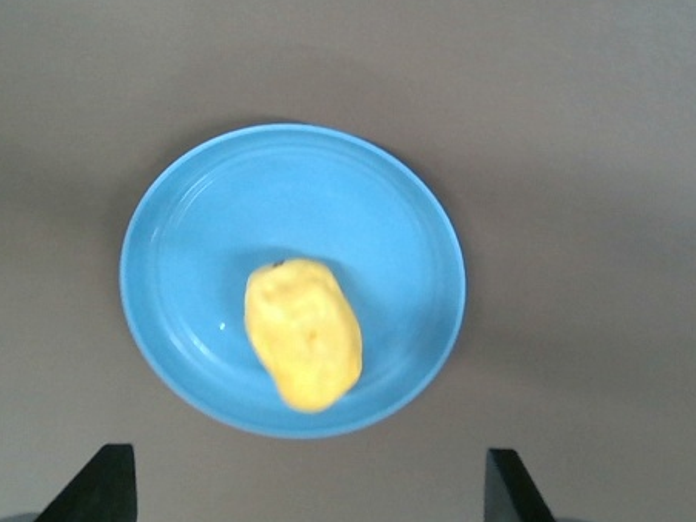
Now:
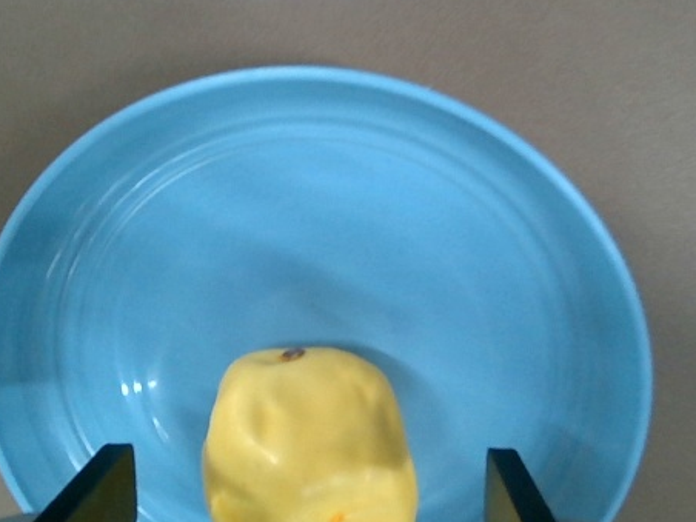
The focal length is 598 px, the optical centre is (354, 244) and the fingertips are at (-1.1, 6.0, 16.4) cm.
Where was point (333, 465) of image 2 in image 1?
[306, 310]
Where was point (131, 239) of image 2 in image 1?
[194, 211]
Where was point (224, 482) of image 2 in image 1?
[256, 326]
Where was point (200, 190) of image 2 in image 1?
[227, 183]
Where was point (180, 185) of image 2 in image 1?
[219, 181]
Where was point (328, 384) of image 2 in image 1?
[297, 274]
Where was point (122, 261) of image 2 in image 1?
[190, 223]
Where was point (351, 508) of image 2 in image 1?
[318, 329]
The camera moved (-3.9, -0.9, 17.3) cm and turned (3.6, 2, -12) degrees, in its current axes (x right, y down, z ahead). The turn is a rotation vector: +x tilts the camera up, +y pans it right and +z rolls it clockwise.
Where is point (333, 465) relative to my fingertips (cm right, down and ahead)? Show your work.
Same point in image 1: (306, 310)
Lens distortion: small
Without the rotation = (306, 310) rotated by (-3.6, -2, 12) degrees = (268, 335)
Shift in y = 335 − 465 = -130 px
Pixels from centre = 335 − 244 = 91 px
Depth = (focal length × move down − pixels from centre × move ahead) ÷ shift = (598 × (-0.9) − 91 × 17.3) ÷ (-130) = (-538.2 − 1574.3) ÷ (-130) = -2112.5 ÷ (-130) = 16.2 cm
Right of the camera = (x − centre x) × depth ÷ focal length = (333 − 354) × 16.2 ÷ 598 = -0.6 cm
Down from the camera = (y − centre y) × depth ÷ focal length = (465 − 244) × 16.2 ÷ 598 = 6.0 cm
Offset = (right, down, depth) − fingertips = (-0.6, 6.0, 16.2) − (-1.1, 6.0, 16.4) = (0.5, 0.0, -0.2) cm
Between the fingers? yes
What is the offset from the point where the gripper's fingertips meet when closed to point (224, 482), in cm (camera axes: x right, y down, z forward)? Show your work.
Same point in image 1: (256, 326)
Lens distortion: small
Without the rotation = (256, 326) rotated by (-3.6, -2, 12) degrees = (214, 340)
Shift in y = 340 − 482 = -142 px
Pixels from centre = 340 − 244 = 96 px
Depth = (focal length × move down − pixels from centre × move ahead) ÷ shift = (598 × (-0.9) − 96 × 17.3) ÷ (-142) = (-538.2 − 1660.8) ÷ (-142) = -2199 ÷ (-142) = 15.5 cm
Right of the camera = (x − centre x) × depth ÷ focal length = (224 − 354) × 15.5 ÷ 598 = -3.4 cm
Down from the camera = (y − centre y) × depth ÷ focal length = (482 − 244) × 15.5 ÷ 598 = 6.2 cm
Offset = (right, down, depth) − fingertips = (-3.4, 6.2, 15.5) − (-1.1, 6.0, 16.4) = (-2.3, 0.2, -0.9) cm
Between the fingers? maybe
